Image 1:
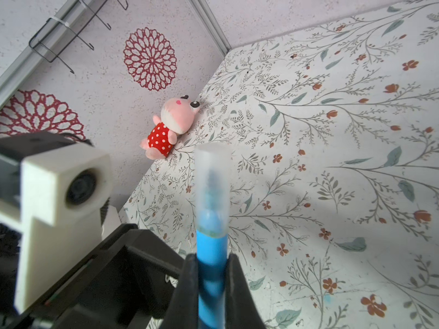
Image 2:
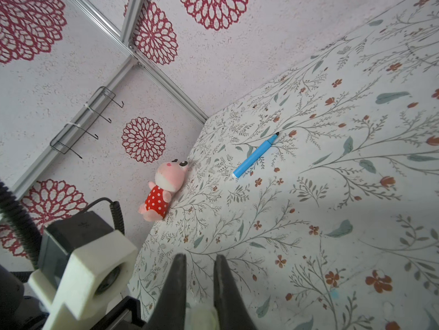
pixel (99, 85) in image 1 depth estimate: 0.511 meters
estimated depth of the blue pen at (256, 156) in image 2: 0.385 meters
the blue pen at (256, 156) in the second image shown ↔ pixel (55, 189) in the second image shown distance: 0.580 meters
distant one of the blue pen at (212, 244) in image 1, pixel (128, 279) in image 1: Pixel (128, 279) in image 1
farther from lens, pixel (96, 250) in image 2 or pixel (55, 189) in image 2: Pixel (55, 189) in image 2
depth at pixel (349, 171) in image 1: 0.245 meters
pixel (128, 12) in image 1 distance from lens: 0.507 meters
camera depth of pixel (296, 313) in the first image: 0.209 meters
